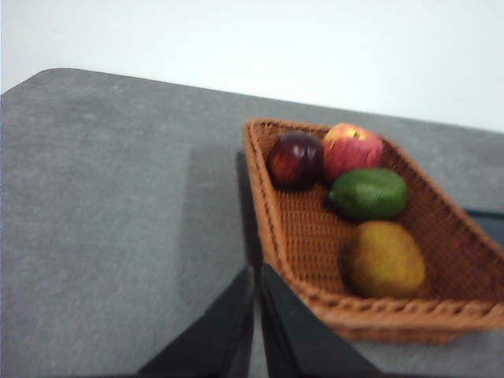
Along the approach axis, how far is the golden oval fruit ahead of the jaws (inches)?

4.8 inches

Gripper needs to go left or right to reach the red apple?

right

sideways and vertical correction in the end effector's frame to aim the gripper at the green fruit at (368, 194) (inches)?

4.2 inches to the right and 2.2 inches down

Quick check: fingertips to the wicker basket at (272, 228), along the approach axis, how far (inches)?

4.8 inches

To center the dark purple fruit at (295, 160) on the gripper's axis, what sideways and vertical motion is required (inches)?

1.5 inches to the right and 1.2 inches down

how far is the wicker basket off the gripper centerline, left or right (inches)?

0.3 inches to the right

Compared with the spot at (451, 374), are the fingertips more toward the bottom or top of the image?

top

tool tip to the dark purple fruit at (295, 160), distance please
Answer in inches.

10.3 inches

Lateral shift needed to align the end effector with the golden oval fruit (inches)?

3.6 inches to the right

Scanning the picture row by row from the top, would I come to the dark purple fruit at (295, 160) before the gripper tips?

yes

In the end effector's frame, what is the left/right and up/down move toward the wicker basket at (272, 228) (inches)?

0.3 inches to the right and 1.7 inches down

